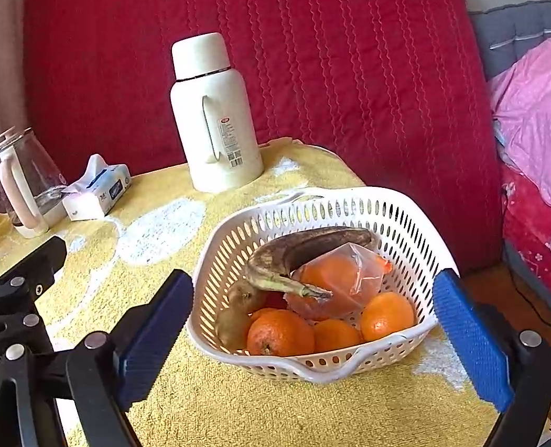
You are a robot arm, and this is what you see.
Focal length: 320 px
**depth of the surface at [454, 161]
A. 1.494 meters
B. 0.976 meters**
B.

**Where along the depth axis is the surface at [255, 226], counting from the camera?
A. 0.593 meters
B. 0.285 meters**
B.

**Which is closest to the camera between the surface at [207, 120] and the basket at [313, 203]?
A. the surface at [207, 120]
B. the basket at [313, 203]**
B.

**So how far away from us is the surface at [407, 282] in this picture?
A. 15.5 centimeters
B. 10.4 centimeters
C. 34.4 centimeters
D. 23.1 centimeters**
D.

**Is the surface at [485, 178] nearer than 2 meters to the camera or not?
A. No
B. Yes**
B.

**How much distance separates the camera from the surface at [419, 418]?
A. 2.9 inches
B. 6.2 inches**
B.

